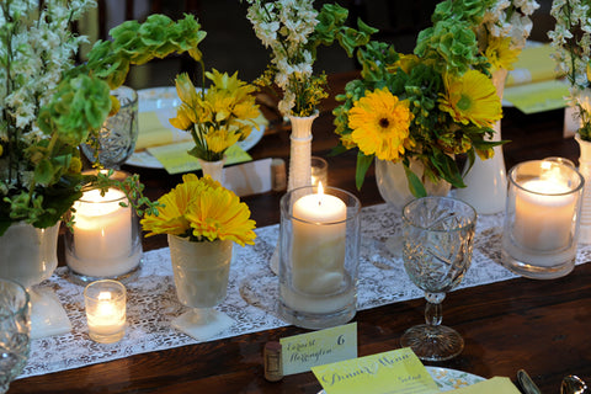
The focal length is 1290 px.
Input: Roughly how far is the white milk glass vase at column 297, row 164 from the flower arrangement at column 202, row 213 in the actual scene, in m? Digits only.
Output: 0.211
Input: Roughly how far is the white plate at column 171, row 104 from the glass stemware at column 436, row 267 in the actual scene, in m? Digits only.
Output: 0.731
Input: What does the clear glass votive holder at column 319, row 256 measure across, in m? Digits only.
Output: 0.093
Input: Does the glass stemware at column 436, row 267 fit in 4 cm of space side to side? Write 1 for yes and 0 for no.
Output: 0
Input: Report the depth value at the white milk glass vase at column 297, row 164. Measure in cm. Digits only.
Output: 162.0
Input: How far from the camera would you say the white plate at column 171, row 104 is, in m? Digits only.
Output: 2.048
